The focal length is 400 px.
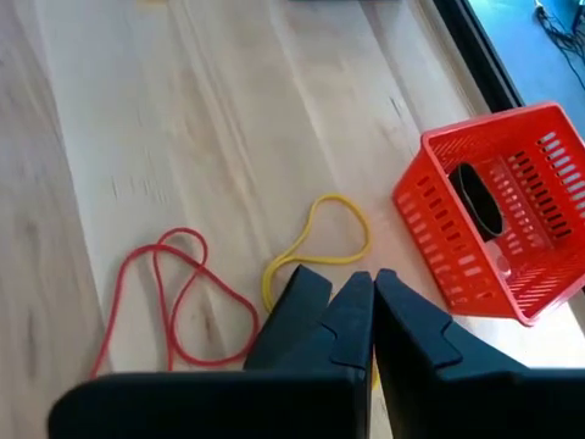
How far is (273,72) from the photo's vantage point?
26.0 cm

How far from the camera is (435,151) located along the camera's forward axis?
0.746 ft

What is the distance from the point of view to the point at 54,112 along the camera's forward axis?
202mm

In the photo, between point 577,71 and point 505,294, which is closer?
point 505,294

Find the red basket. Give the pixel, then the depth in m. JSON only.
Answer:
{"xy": [514, 226], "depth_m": 0.283}

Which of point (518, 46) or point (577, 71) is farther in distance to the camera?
point (577, 71)

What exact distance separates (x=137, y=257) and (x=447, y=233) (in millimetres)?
158

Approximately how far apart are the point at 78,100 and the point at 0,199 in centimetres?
6.0

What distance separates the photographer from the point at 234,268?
0.662 ft

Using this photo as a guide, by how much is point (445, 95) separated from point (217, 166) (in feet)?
0.679

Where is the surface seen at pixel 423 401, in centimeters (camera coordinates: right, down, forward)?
(2.1, 2.9, 6.0)

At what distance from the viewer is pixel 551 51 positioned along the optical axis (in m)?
2.294

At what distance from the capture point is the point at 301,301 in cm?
18.8

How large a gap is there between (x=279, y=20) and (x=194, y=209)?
15.9 centimetres

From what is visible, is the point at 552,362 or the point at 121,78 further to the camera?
the point at 552,362

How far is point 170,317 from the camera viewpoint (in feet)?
0.602

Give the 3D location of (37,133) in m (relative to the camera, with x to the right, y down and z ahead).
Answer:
(-0.116, -0.040, 0.195)

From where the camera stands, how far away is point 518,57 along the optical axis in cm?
211.2
